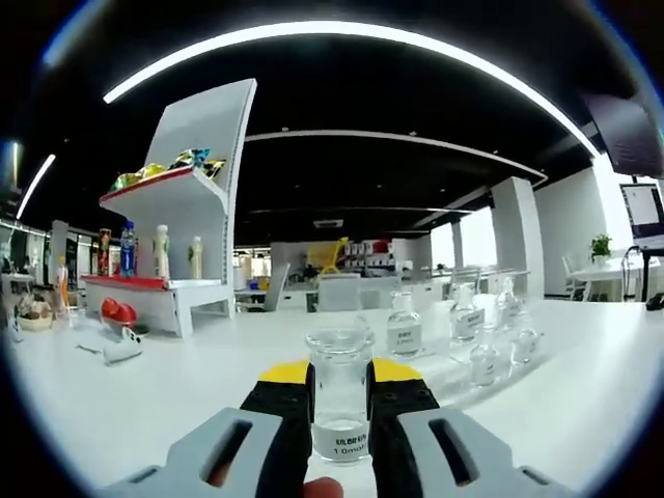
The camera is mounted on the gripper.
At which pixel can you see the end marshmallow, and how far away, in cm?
This photo doesn't show any end marshmallow.
Calculate the distance from the white display shelf at column 192, row 198 to the point at column 189, row 138.
Estimated: 51.5 centimetres.
Distance between the point at column 324, row 280 and the point at column 473, row 317 please
Straight line: 87.7 centimetres.
Work out which of the point at column 481, row 190 and the point at column 488, row 396 is closer to the camera.
It's the point at column 488, row 396.
